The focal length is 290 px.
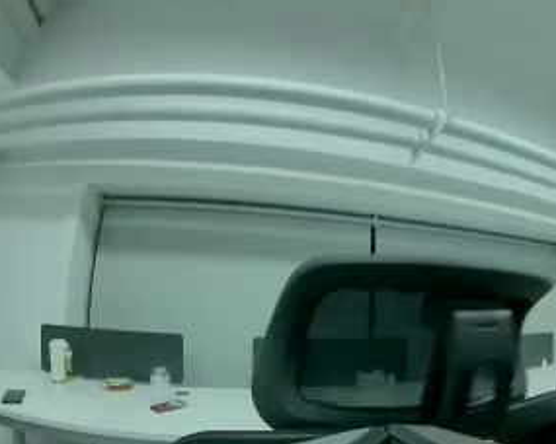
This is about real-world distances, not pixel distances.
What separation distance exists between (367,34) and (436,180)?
1204mm

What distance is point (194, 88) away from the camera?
1.29 metres

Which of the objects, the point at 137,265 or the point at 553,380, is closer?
the point at 553,380

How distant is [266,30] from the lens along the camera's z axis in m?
1.96

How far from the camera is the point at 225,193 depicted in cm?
180.3

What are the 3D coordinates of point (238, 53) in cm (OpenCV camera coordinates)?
(-28.7, -106.8, 189.3)

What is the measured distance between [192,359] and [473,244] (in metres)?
1.98

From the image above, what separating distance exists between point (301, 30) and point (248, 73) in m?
0.52

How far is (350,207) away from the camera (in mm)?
1779

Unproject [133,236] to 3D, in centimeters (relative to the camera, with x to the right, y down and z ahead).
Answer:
(-87.2, 6.4, 182.5)

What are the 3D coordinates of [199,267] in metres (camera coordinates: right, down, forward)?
(-0.455, 0.252, 1.749)

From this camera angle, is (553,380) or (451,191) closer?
(553,380)

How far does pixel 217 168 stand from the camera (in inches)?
69.98

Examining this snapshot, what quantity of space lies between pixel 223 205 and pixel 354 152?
0.82 m

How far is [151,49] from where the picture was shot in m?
1.91

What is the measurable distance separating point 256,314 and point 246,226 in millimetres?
521

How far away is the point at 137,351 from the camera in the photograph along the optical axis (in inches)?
52.21

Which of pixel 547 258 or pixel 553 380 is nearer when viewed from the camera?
pixel 553 380

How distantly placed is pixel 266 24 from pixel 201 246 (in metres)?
1.52

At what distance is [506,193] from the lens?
1.60 metres

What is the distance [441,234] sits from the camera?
1796mm
